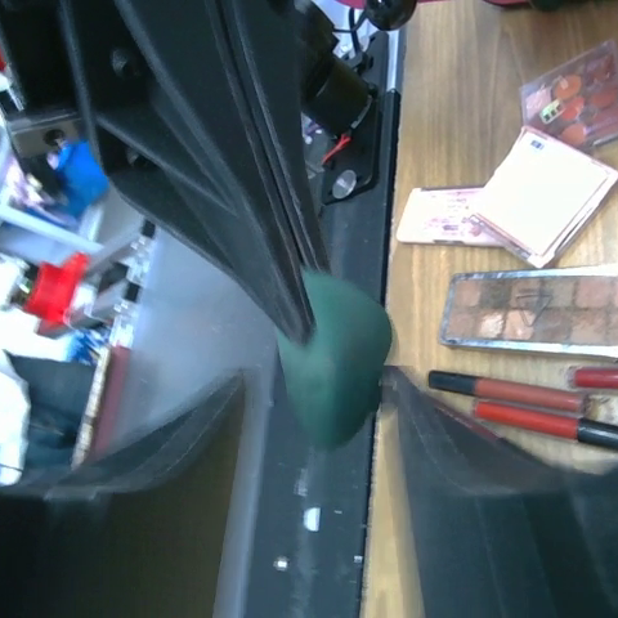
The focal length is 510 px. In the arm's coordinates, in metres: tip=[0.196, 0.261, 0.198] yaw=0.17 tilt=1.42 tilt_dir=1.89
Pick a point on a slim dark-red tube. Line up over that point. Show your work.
Slim dark-red tube: pixel (560, 425)
Where the gripper would land: (318, 378)
Offset right in the image ≈ 0.005 m
Offset up in the image ≈ 0.019 m, ignoring height (the point only appears below the landing spot because of the viewpoint)
Image right, in the arm's axes = (cos(yaw), sin(yaw)) = (cos(0.17), sin(0.17)) = (0.986, 0.169)
Image up, in the arm's axes = (-sin(yaw), cos(yaw)) = (-0.169, 0.986)
Move = offset right × image right + offset up × image up = 0.005 × (0.986, 0.169) + 0.019 × (-0.169, 0.986) = (0.002, 0.020) m
Target = tip + move = (0.196, 0.261) + (0.002, 0.020) = (0.198, 0.281) m
Length of the move = √(0.002² + 0.020²) = 0.02010 m
Lined up to begin with (within 0.02 m)? 0.02010 ≥ 0.02, so no
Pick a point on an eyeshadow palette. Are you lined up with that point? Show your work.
Eyeshadow palette: pixel (595, 312)
Where the gripper would land: (318, 378)
Offset right in the image ≈ 0.036 m
Offset up in the image ≈ 0.077 m
Image right, in the arm's axes = (cos(yaw), sin(yaw)) = (cos(0.17), sin(0.17)) = (0.986, 0.169)
Image up, in the arm's axes = (-sin(yaw), cos(yaw)) = (-0.169, 0.986)
Move = offset right × image right + offset up × image up = 0.036 × (0.986, 0.169) + 0.077 × (-0.169, 0.986) = (0.022, 0.082) m
Target = tip + move = (0.196, 0.261) + (0.022, 0.082) = (0.218, 0.343) m
Length of the move = √(0.022² + 0.082²) = 0.085 m
Lined up (within 0.02 m)? 0.085 ≥ 0.02, so no
